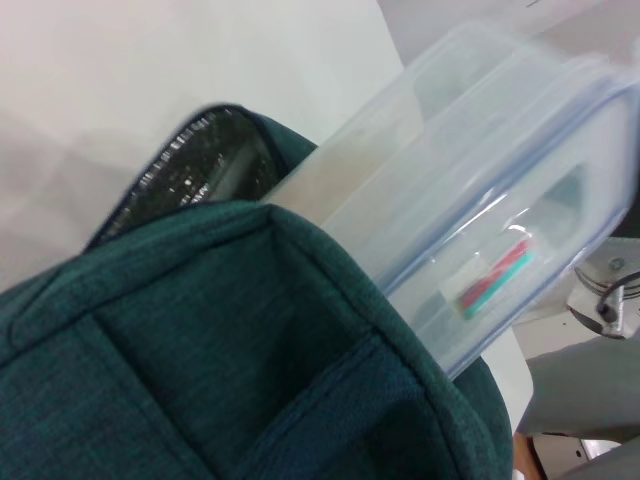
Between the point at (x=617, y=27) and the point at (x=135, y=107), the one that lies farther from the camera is the point at (x=617, y=27).
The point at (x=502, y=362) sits 74.1 centimetres from the camera.
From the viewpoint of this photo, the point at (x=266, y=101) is 50.8 centimetres away.
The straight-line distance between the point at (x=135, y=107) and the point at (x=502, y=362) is 54.6 centimetres.
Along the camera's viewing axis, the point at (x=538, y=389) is 91.0 centimetres out.
